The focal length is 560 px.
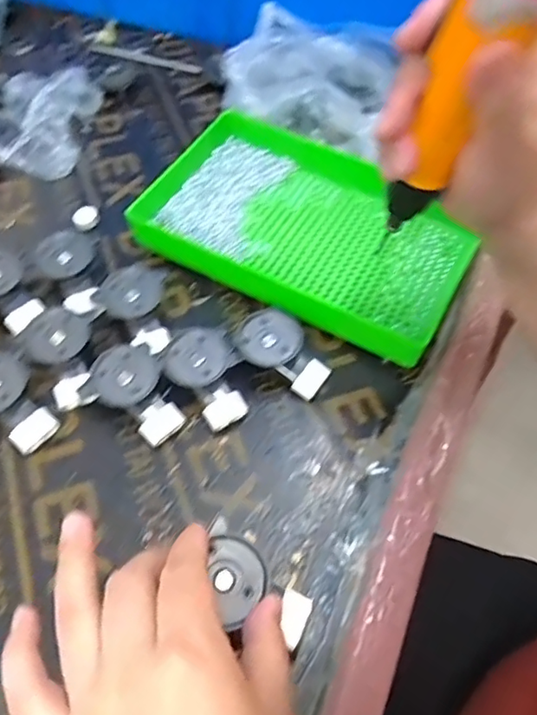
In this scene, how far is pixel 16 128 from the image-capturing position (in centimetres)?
52.6

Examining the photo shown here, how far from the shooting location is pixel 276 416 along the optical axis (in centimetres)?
38.4

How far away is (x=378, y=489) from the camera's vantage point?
0.355 m

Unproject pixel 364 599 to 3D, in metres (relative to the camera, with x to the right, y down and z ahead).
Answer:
(0.054, 0.136, 0.317)

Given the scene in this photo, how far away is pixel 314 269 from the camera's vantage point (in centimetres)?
44.0

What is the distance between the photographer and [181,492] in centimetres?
35.7

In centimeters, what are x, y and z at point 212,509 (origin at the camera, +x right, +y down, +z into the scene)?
(-3.5, 9.5, 35.1)

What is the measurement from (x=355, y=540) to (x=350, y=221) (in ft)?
0.848

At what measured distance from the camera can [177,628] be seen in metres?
0.205

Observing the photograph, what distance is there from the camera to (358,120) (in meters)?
0.474

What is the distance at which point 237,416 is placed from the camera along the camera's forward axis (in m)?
0.376

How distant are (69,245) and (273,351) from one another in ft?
0.593

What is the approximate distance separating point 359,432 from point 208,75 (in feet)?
1.310

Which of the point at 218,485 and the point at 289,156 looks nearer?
the point at 218,485

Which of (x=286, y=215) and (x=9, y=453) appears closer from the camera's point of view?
(x=9, y=453)

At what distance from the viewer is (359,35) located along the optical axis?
0.519 metres

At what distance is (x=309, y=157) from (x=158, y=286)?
18.4 cm

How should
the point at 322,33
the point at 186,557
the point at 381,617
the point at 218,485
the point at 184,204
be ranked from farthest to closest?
1. the point at 322,33
2. the point at 184,204
3. the point at 218,485
4. the point at 381,617
5. the point at 186,557

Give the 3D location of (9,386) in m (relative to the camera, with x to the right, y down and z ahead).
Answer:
(-0.167, 0.019, 0.365)

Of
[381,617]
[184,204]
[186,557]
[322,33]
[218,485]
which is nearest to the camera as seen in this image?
[186,557]

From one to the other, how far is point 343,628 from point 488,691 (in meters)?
0.153

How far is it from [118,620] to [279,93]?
0.433 meters
